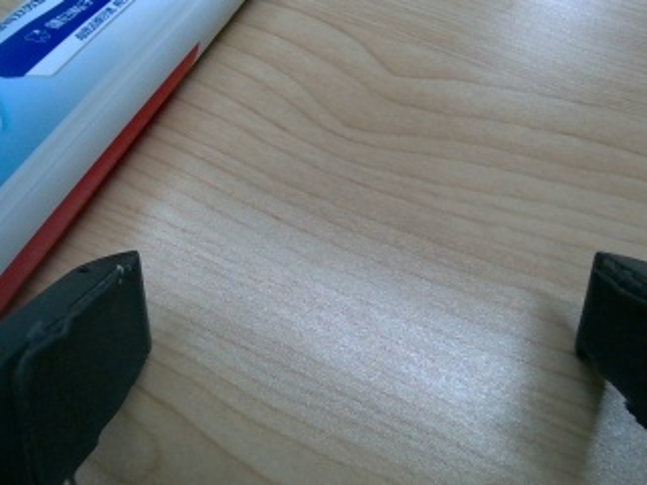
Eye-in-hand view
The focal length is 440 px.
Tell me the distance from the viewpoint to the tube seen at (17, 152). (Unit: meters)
Estimated at 0.087 meters.
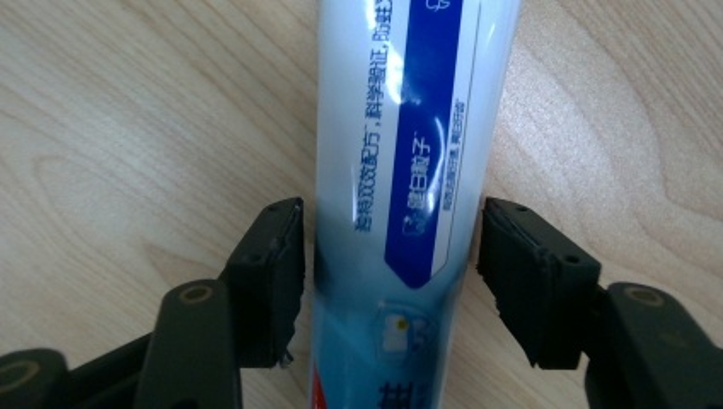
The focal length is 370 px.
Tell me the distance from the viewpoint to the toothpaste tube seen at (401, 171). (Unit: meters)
Estimated at 0.069 meters.
